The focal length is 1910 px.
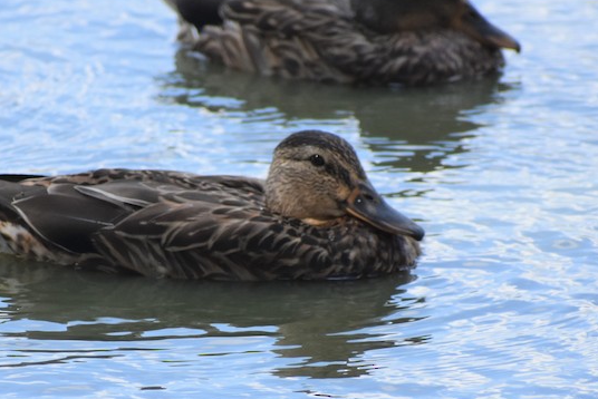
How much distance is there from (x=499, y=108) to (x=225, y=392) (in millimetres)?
5579

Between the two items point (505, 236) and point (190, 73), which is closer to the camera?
point (505, 236)

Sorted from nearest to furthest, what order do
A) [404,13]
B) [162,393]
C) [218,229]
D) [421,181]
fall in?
[162,393] → [218,229] → [421,181] → [404,13]

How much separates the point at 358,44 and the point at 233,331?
5.25 m

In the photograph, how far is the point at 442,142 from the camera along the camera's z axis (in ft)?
42.2

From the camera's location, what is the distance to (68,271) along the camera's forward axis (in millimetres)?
10328

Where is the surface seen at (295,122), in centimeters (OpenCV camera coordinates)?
(-3, -54, 1327)

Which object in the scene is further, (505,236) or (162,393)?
(505,236)

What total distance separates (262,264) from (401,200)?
1.67 metres

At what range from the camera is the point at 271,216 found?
10.3 meters

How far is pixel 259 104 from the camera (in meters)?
13.8

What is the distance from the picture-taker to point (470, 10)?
563 inches

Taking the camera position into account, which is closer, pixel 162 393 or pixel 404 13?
pixel 162 393

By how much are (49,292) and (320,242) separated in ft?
4.81

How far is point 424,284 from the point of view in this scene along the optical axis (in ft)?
33.3

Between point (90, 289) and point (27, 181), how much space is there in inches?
30.9

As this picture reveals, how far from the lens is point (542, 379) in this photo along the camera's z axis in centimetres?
871

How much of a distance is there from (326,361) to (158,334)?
34.1 inches

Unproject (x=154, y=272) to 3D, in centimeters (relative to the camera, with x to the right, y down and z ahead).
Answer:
(-77, 39, 1018)

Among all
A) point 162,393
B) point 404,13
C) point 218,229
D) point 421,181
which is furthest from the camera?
point 404,13

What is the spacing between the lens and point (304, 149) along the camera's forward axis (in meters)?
10.3

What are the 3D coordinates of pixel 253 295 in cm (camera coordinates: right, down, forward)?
(-24, 51, 1005)

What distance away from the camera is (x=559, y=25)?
15323 mm
